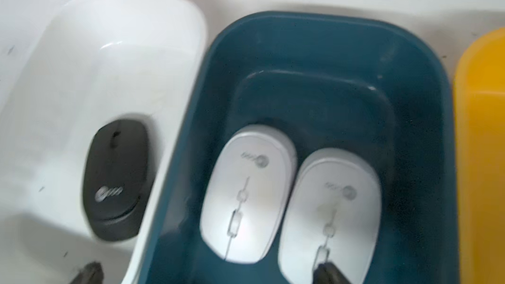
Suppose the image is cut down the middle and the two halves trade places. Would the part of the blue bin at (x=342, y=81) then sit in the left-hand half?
yes
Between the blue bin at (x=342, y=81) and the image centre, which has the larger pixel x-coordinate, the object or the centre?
the object
